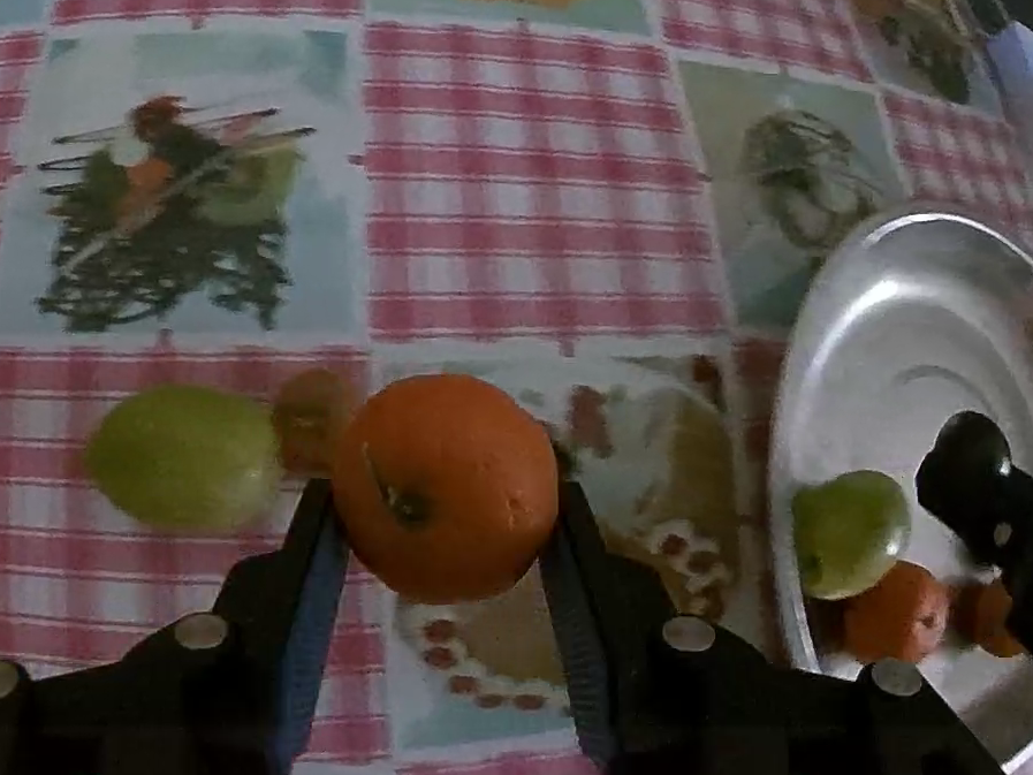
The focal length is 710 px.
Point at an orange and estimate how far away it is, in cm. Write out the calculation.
Pixel: (445, 470)
Edges: (333, 488), (556, 488)
Apparent size = 556 - 333 = 223 px
True size ≈ 3.3 cm
Distance = focal length * true size / apparent size = 710 * 3.3 / 223 = 10.5 cm
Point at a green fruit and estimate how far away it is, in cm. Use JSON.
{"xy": [855, 517], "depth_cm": 18.0}
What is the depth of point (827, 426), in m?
0.221
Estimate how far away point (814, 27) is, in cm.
28.8
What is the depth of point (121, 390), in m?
0.190
